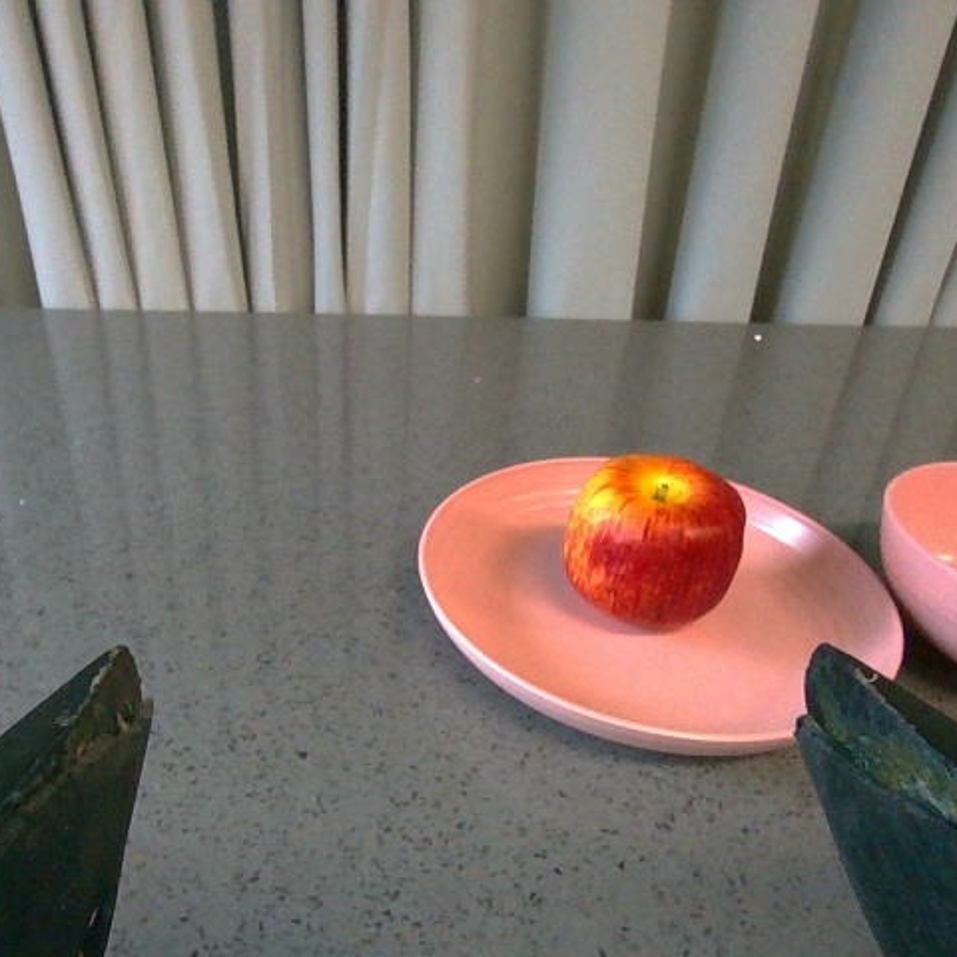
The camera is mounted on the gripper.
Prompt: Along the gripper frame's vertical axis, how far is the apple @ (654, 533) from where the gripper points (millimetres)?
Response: Down: 96 mm

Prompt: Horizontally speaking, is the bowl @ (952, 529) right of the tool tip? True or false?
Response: True

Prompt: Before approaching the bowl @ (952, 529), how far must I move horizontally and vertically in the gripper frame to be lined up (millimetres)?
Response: Right: 254 mm / down: 129 mm

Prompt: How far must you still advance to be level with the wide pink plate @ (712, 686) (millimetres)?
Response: 152 mm

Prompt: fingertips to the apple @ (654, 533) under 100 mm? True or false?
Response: False

